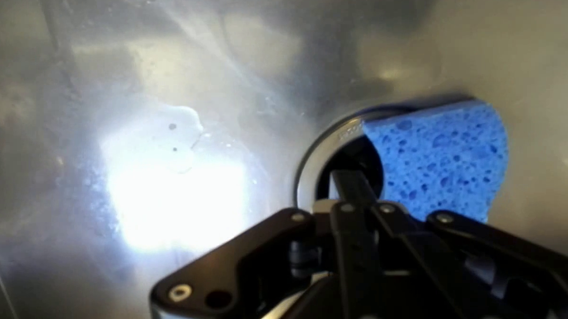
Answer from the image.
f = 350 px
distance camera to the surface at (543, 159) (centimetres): 21.5
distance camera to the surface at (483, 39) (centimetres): 19.2
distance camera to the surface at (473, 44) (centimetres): 19.3
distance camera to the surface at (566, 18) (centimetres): 18.6
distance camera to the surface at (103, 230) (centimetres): 24.3
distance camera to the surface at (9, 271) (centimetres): 25.6
